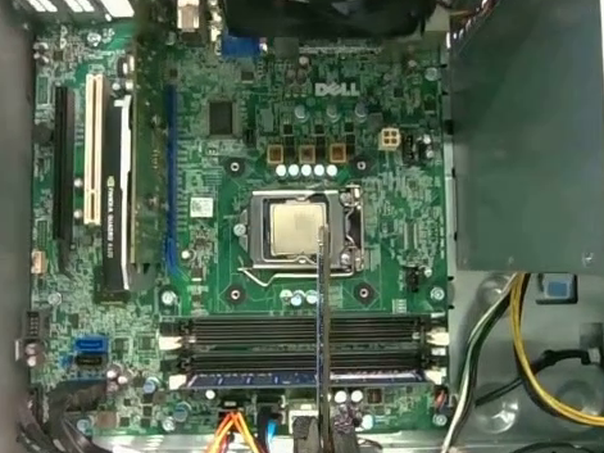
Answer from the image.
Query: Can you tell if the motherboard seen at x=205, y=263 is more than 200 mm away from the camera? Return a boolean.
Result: true
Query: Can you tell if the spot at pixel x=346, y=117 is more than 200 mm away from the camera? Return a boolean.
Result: true
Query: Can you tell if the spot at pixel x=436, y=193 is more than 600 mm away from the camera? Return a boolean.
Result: false
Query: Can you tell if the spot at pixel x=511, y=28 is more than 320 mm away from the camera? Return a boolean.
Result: false
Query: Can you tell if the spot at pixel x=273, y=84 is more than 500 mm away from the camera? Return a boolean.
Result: false
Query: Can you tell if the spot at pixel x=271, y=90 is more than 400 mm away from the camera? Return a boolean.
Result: false
